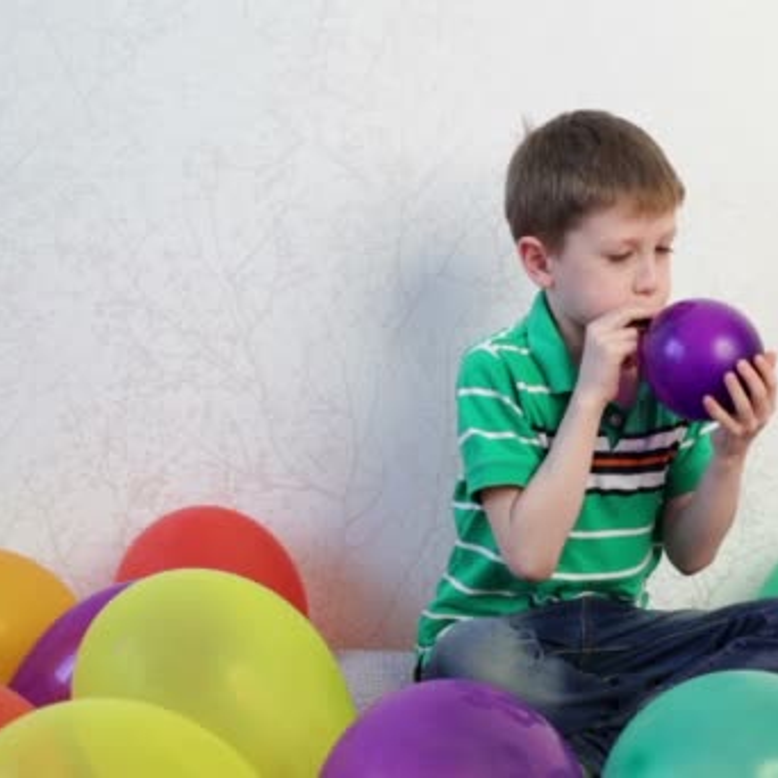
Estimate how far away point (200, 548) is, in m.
1.994
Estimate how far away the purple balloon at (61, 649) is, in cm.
176.8
